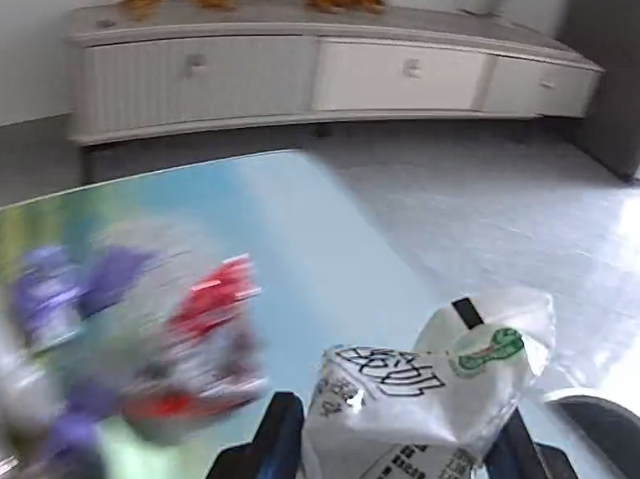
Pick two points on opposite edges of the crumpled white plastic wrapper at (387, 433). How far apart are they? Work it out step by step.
Real size ≈ 4.2 cm
Edges: (310, 404), (480, 469)
Apparent size = √((480 - 310)² + (469 - 404)²) = 182 px
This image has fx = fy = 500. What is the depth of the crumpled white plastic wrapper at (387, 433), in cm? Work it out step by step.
Depth = focal length · real size / apparent size = 500 · 4.2 / 182 = 11.5 cm
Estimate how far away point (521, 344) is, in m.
0.119
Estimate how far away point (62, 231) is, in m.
0.332
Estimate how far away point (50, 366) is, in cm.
24.6
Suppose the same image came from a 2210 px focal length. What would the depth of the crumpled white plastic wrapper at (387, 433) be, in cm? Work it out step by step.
Depth = focal length · real size / apparent size = 2210 · 4.2 / 182 = 51.0 cm
